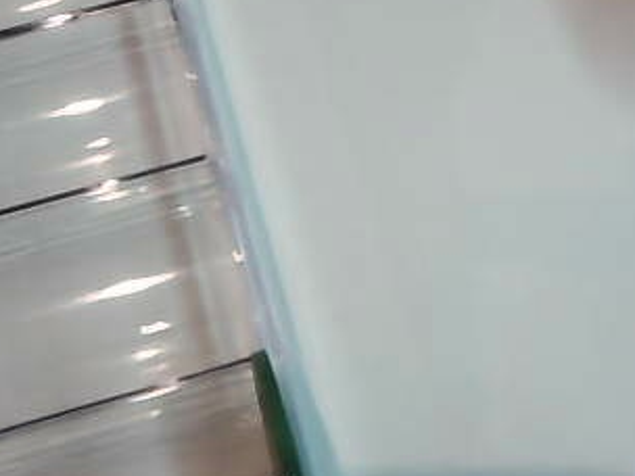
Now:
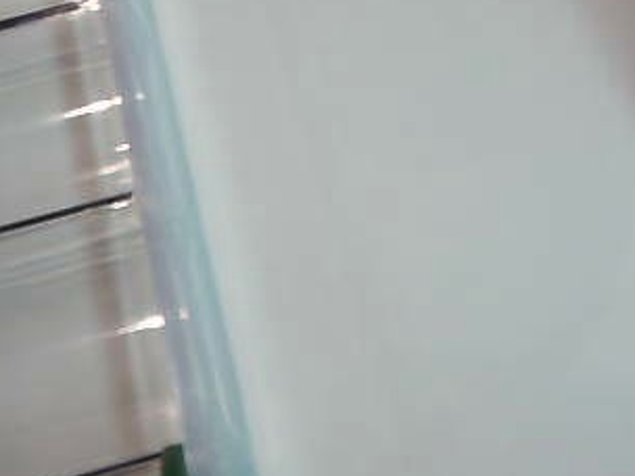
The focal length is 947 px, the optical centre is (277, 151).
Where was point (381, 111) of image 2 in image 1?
[399, 85]
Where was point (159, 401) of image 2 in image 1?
[227, 322]
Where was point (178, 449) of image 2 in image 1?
[265, 357]
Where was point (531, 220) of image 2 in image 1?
[524, 175]
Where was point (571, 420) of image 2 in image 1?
[555, 333]
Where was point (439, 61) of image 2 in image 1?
[447, 42]
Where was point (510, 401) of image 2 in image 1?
[507, 319]
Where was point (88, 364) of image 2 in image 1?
[167, 294]
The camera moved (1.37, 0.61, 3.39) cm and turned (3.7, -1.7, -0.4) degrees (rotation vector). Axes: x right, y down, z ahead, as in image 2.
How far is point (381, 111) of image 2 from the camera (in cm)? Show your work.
Same point in image 1: (399, 85)
Lens distortion: small
Without the rotation = (399, 85) rotated by (-3.7, 1.7, 0.4) degrees = (428, 147)
Shift in x = 428 - 381 = 47 px
Pixels from centre = 428 - 277 = 151 px
Depth = (focal length · move right - pixels from centre · move ahead) / shift = (947 · 1.37 - 151 · 3.39) / 47 = (1297.39 - 511.89) / 47 = 785.5 / 47 = 16.7 cm
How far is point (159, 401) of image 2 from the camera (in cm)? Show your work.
Same point in image 1: (227, 322)
Lens distortion: small
Without the rotation = (227, 322) rotated by (-3.7, 1.7, 0.4) degrees = (253, 385)
Shift in x = 253 - 159 = 94 px
Pixels from centre = 253 - 277 = -24 px
Depth = (focal length · move right - pixels from centre · move ahead) / shift = (947 · 1.37 - (-24) · 3.39) / 94 = (1297.39 - (-81.36)) / 94 = 1378.75 / 94 = 14.7 cm
